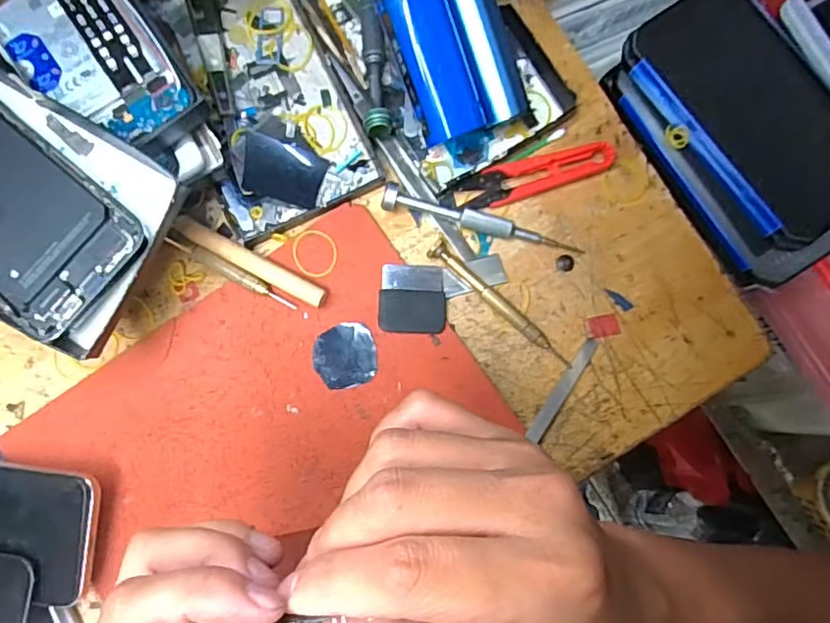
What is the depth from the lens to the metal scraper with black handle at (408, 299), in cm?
34.3
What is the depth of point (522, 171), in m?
0.35
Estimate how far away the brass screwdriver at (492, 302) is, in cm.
34.6
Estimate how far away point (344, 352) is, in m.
0.34
